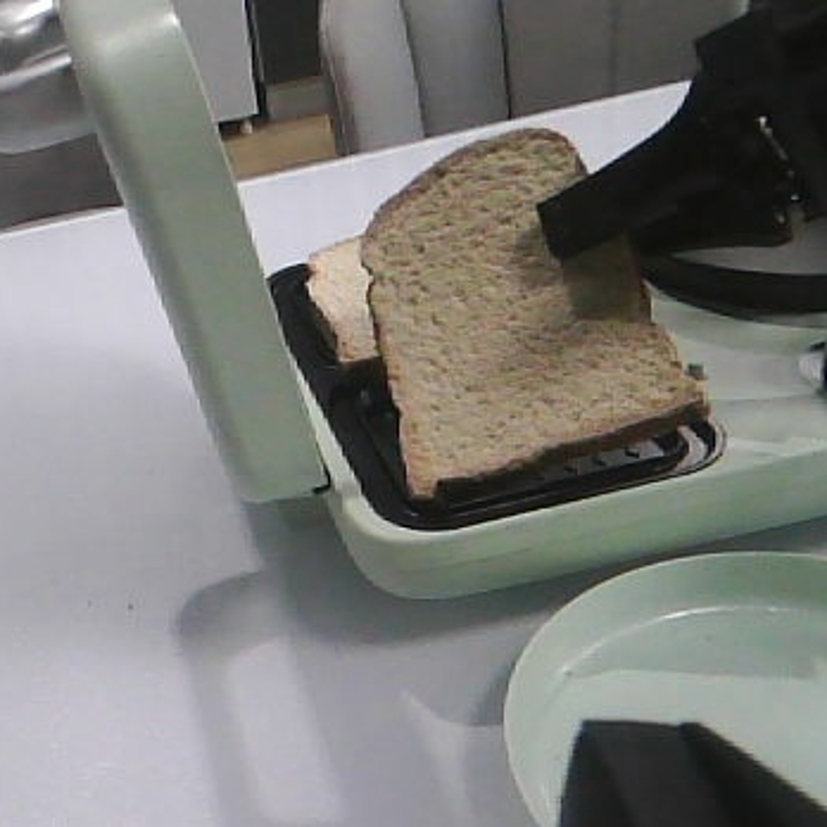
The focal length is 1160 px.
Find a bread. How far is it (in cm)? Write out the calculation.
Pixel: (526, 357)
Edge pixels: (476, 143), (561, 458)
Size in the image = sqrt((561 - 476)^2 + (458 - 143)^2) = 326 px
True size ≈ 13.1 cm
Distance = focal length * true size / size in the image = 1160 * 13.1 / 326 = 46.6 cm
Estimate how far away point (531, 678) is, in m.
0.410
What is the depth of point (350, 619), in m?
0.474
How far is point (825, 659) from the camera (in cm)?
41.6
